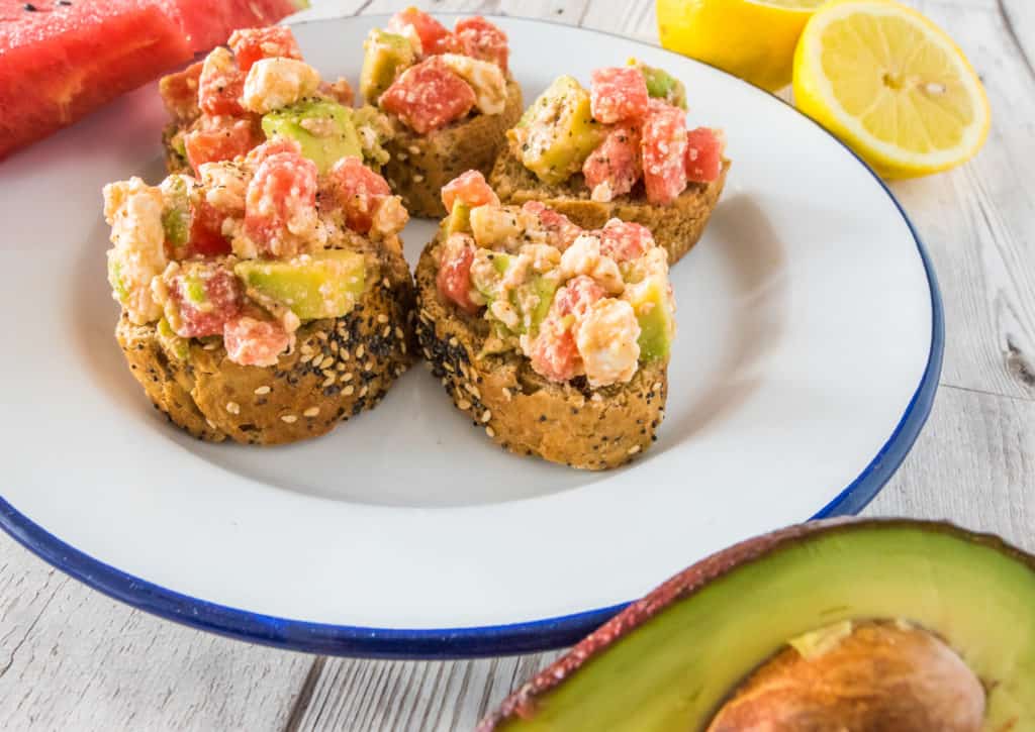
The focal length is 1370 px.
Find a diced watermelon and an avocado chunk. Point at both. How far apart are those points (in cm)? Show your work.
Diced watermelon: at (279, 201), depth ~ 30.1 cm
Avocado chunk: at (308, 283), depth ~ 30.6 cm
Difference in the image plane ~ 1.9 cm
Depth difference = 30.6 - 30.1 = 0.5 cm
Distance = sqrt(difference in the image plane**2 + depth difference**2) = sqrt(1.9**2 + 0.5**2) = 2.0 cm
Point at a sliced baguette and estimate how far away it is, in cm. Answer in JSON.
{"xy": [626, 207], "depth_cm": 37.3}
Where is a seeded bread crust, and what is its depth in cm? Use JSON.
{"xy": [289, 385], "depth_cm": 32.2}
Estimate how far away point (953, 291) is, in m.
0.407
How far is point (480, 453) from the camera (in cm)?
33.3
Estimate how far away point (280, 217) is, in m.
0.303
